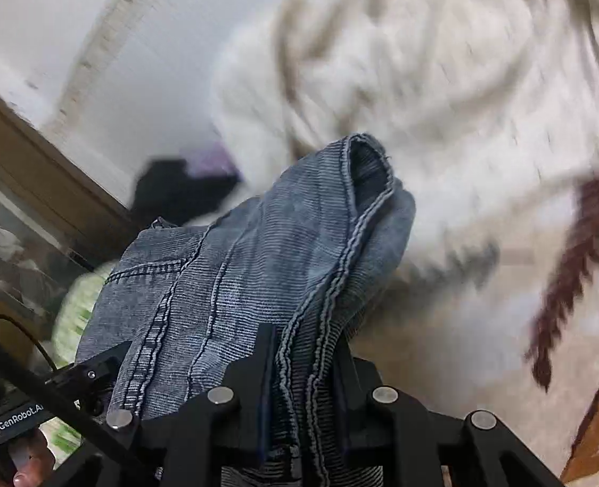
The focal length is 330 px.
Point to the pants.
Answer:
(244, 268)

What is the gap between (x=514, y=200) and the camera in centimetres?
26.9

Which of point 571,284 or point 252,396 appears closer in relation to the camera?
point 252,396

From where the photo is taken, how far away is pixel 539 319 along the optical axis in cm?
20.8

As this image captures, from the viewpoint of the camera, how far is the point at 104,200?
113.1 cm

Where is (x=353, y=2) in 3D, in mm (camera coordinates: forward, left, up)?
(325, -68, 303)

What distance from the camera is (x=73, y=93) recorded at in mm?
844

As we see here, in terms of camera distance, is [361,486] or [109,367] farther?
[109,367]

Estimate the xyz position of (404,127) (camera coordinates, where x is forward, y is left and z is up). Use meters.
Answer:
(0.347, -0.121, 0.134)

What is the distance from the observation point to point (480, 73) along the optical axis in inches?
11.32

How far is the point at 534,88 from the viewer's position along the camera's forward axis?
257 mm

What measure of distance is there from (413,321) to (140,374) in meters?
0.235

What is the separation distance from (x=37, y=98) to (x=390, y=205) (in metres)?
1.409

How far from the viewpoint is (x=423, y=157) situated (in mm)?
355

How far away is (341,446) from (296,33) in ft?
1.432

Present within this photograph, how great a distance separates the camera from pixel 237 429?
7.4 cm

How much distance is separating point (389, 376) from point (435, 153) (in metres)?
0.248

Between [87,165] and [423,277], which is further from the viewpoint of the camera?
[87,165]
